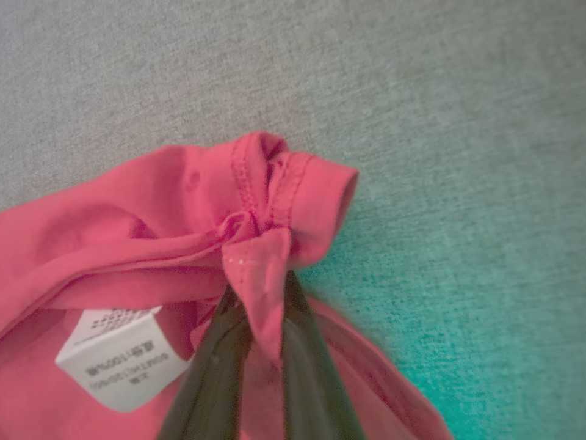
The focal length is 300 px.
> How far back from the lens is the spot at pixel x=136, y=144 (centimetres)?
11.7 centimetres.
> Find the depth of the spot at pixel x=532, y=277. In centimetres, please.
8.4 centimetres.
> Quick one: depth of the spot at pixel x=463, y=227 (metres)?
0.090 metres.
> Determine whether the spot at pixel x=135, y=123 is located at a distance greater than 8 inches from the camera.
No.
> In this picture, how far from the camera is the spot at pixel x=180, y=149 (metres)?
0.103 metres.
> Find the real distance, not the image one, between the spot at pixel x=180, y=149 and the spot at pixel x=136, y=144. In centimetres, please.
2.9 centimetres.
